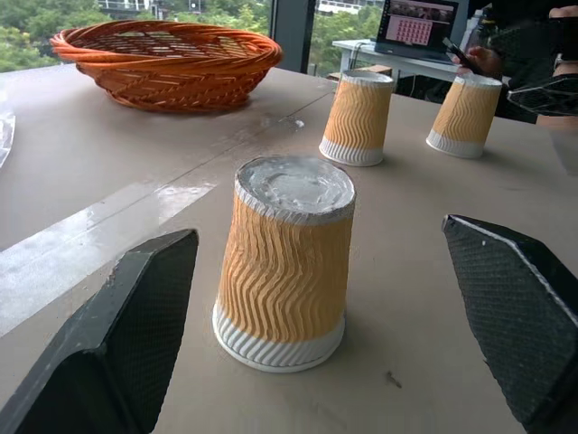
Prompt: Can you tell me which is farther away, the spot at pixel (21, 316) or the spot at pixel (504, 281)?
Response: the spot at pixel (21, 316)

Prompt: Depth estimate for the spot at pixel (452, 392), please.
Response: 0.17 m

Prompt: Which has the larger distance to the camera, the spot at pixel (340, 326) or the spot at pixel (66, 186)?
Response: the spot at pixel (66, 186)

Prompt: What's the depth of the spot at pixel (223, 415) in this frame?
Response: 0.15 m

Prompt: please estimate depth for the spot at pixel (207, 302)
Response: 0.20 m

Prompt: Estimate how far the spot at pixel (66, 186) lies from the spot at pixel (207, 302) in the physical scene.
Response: 0.17 m

